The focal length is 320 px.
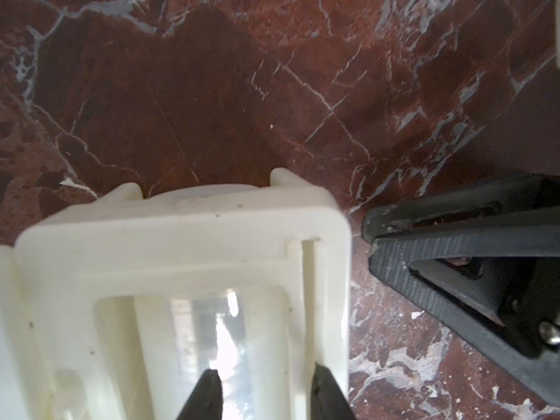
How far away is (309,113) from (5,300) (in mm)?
137

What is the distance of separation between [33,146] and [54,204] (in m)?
0.027

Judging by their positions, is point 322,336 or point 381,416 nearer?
point 322,336

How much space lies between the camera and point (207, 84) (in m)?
0.151

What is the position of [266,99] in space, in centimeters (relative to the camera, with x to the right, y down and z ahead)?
(-0.7, -5.1, 15.7)

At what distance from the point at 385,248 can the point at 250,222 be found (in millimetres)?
69

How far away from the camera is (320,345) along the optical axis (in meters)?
0.094

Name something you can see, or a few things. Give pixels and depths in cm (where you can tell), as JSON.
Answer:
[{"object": "seated roll", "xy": [206, 314]}, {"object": "dispenser", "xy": [180, 235], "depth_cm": 8.4}]

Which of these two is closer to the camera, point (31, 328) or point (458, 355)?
point (31, 328)

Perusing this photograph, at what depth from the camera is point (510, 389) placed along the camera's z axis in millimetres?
234

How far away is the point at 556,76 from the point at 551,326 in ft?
0.443

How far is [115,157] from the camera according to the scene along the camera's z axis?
15.2cm

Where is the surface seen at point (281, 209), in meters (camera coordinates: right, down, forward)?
(0.000, 0.000, 0.084)

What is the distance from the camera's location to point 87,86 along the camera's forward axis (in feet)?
0.468

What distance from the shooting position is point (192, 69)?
14.8 centimetres

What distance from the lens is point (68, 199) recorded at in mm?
154

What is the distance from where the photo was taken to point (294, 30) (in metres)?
0.151

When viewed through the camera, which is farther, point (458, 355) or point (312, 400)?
point (458, 355)
